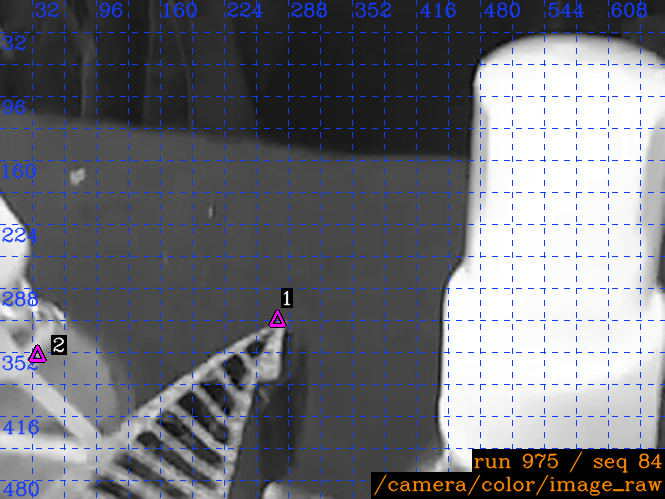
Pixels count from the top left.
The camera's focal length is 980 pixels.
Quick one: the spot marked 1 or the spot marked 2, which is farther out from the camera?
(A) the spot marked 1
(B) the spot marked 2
(A)
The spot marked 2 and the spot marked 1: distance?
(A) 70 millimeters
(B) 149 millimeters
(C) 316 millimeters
(B)
